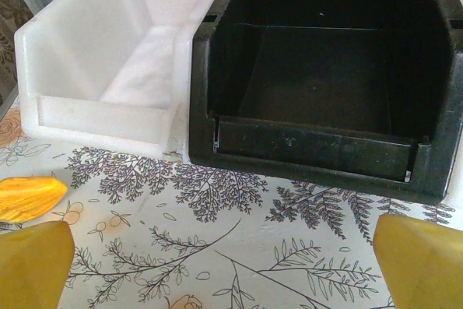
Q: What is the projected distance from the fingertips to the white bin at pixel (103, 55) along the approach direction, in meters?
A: About 0.185 meters, forward only.
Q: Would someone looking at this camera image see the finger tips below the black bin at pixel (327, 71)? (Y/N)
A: Y.
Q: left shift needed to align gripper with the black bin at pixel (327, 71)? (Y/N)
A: N
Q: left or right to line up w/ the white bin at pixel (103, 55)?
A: Confirmed: left.
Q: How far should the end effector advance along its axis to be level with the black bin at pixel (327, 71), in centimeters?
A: Around 15.6 centimeters to go.
